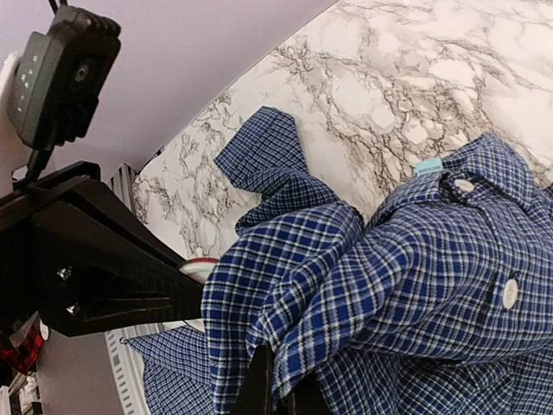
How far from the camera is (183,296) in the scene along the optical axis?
0.12 m

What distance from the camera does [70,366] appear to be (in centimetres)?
41.5

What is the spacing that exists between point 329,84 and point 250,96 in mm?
126

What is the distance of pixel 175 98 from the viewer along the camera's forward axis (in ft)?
1.64

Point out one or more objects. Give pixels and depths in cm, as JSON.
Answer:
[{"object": "garment", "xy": [363, 285], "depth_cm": 8.0}]

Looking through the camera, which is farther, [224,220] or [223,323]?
[224,220]

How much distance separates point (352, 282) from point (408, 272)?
2.2cm

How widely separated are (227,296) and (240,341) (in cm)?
1.7

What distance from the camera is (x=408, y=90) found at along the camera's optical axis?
28.8 centimetres

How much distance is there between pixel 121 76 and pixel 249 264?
0.47 m

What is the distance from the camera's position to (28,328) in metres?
0.54

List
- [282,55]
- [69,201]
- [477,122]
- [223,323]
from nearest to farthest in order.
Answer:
[223,323] < [69,201] < [477,122] < [282,55]

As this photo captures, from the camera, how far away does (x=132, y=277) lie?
10.9 cm

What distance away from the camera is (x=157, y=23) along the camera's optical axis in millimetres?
393

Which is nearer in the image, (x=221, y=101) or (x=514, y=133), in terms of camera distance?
(x=514, y=133)

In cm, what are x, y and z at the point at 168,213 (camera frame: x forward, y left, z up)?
(41.1, 14.4, -1.1)

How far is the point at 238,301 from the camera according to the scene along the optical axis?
9.7 cm

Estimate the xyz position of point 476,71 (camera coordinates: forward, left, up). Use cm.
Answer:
(25.0, -22.7, 14.7)
